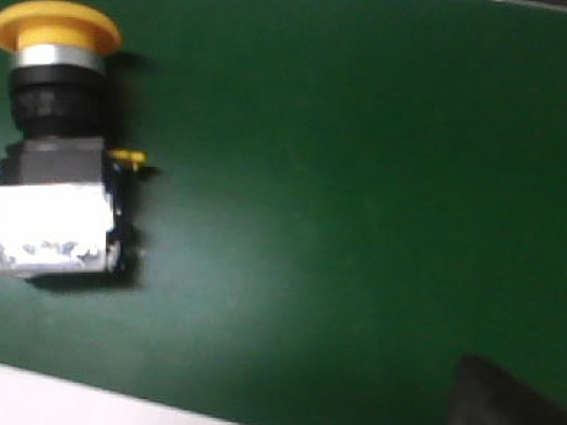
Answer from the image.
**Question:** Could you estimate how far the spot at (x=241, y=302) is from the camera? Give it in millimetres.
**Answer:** Approx. 222 millimetres

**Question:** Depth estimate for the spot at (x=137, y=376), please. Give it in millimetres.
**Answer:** Approx. 215 millimetres

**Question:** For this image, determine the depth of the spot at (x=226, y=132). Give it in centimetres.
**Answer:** Approx. 23.3 centimetres

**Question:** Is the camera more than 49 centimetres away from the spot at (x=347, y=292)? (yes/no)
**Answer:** No

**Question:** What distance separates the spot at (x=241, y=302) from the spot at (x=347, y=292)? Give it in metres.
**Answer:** Approx. 0.033 metres

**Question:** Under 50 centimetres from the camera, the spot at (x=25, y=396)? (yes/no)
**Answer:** Yes

